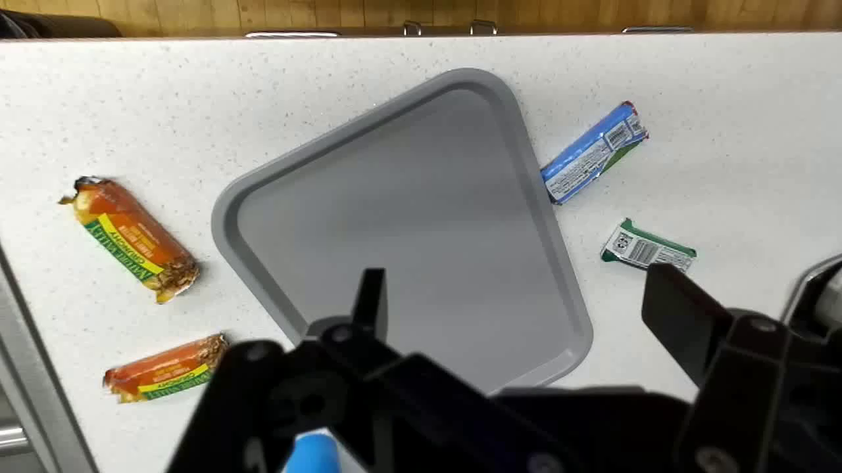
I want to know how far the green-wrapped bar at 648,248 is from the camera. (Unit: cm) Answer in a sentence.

Looking through the camera, the green-wrapped bar at 648,248 is about 55.4 centimetres away.

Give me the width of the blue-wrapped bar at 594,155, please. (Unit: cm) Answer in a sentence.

The true width of the blue-wrapped bar at 594,155 is 4.5 centimetres.

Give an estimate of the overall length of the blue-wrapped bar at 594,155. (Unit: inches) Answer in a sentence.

The true length of the blue-wrapped bar at 594,155, not its pixel size, is 4.6 inches.

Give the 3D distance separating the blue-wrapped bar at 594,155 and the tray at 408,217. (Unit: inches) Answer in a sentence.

The 3D distance between the blue-wrapped bar at 594,155 and the tray at 408,217 comes to 7.8 inches.

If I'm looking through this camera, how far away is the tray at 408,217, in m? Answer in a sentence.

The tray at 408,217 has a depth from the camera of 0.484 metres.

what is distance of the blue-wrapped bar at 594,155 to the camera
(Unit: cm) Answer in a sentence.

From the lens, the blue-wrapped bar at 594,155 is about 48.5 centimetres away.

